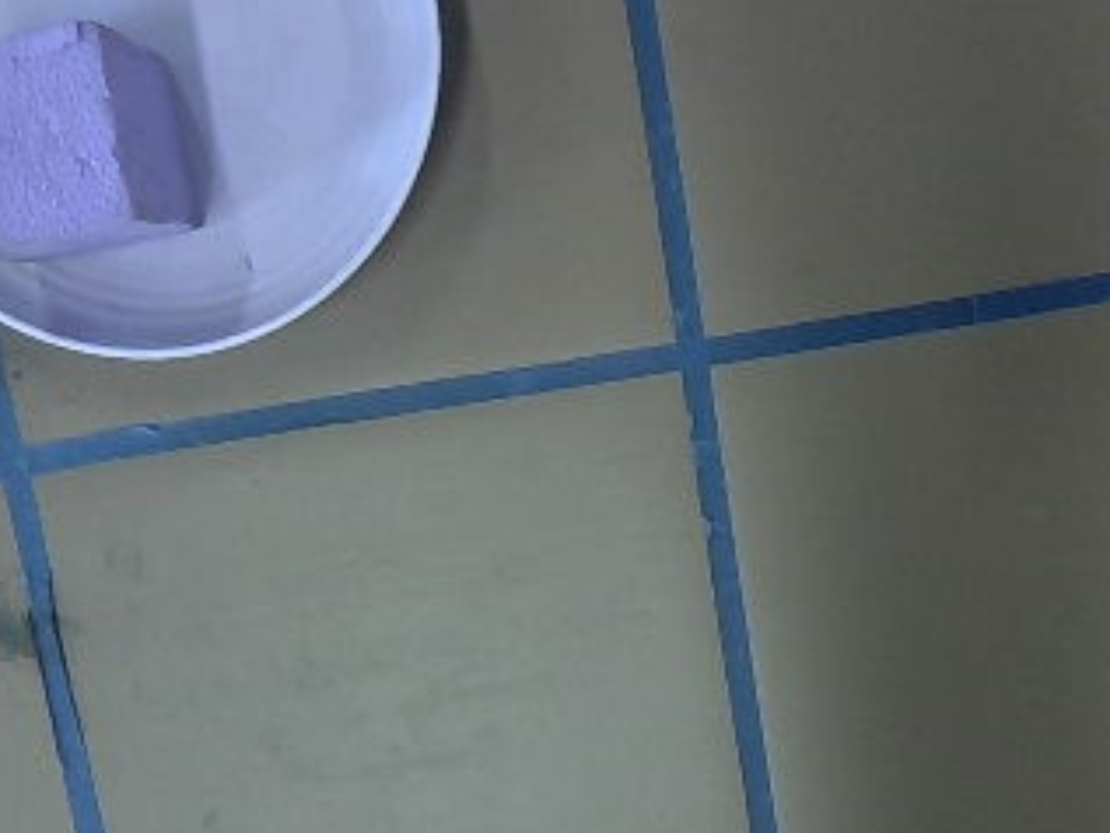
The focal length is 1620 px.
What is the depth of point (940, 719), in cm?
57.9
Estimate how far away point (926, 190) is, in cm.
55.1
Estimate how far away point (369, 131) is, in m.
0.541
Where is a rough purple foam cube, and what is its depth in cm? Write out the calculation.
Position in the image: (61, 124)
Edge pixels: (39, 31), (87, 250)
Apparent size = sqrt((87 - 39)^2 + (250 - 31)^2) = 224 px
True size: about 6.5 cm
Depth = focal length * true size / apparent size = 1620 * 6.5 / 224 = 47.0 cm
